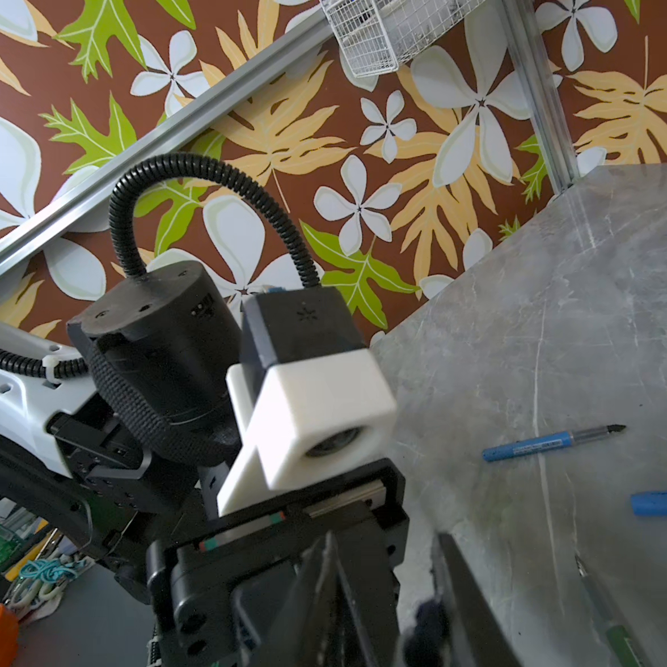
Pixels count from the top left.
Operator: Gripper shoves the blue pen at (569,438) sideways, camera view: which way does it go, right or left?
Robot: right
Operator: Is the horizontal gap from the blue pen at (569,438) to the right edge bigger than half the image width?
Robot: no
